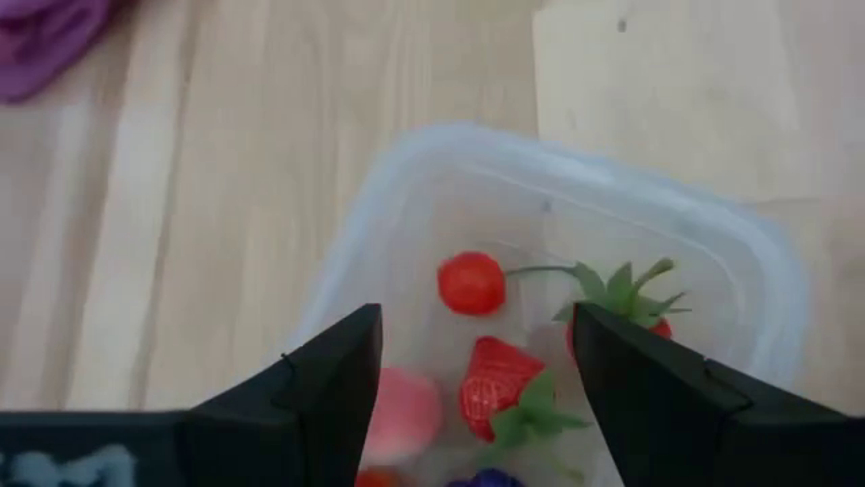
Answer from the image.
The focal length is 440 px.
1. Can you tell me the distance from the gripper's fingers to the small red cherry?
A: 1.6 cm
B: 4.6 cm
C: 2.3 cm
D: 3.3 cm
B
